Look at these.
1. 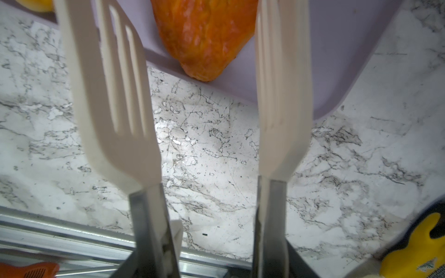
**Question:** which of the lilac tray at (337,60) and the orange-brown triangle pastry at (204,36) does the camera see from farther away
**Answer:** The lilac tray.

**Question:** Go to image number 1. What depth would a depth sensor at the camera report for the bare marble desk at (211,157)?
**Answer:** 16.0 cm.

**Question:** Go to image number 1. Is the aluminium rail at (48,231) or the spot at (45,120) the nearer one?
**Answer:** The spot at (45,120).

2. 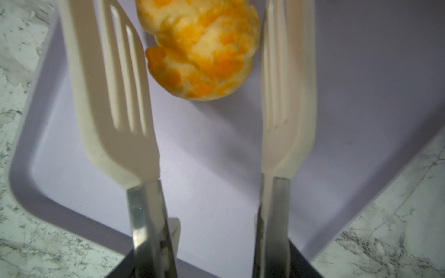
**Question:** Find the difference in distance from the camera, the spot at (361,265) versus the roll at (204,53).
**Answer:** 10.8 cm.

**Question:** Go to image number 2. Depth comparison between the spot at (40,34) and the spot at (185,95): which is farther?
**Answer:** The spot at (40,34).

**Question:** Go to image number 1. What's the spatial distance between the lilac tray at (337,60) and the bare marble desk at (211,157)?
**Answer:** 14.0 cm.

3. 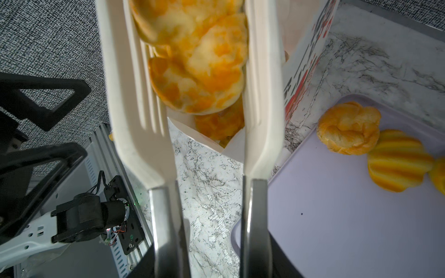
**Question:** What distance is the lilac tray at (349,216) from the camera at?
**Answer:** 27.0 cm.

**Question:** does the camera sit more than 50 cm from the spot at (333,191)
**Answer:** No.

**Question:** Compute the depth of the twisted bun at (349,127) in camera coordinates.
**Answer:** 25.9 cm.

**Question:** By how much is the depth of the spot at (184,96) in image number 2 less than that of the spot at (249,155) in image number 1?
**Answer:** 8.0 cm.

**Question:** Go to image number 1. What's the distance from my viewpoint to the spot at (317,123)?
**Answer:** 16.0 cm.

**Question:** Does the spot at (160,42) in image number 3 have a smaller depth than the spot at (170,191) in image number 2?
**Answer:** Yes.

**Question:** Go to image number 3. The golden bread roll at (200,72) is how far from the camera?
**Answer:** 7.0 cm.

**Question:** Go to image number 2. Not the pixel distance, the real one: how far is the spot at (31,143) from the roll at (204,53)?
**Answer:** 15.6 cm.

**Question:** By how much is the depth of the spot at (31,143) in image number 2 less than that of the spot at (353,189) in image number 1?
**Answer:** 8.0 cm.

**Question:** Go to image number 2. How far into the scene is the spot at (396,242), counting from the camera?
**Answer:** 17.5 cm.

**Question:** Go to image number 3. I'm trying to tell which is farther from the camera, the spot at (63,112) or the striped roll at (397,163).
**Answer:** The striped roll at (397,163).

